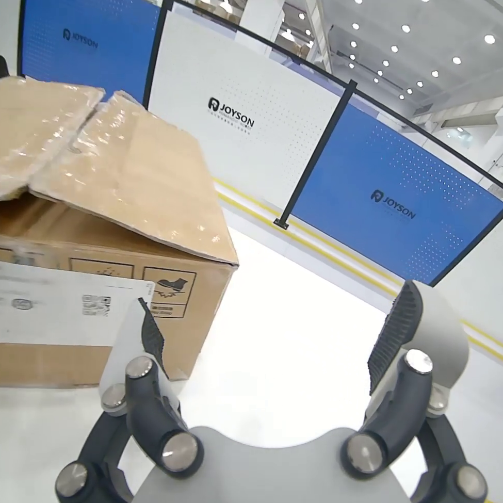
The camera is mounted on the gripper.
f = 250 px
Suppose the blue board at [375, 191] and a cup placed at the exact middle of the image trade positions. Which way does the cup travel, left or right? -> Right
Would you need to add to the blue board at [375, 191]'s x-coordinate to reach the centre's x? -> No
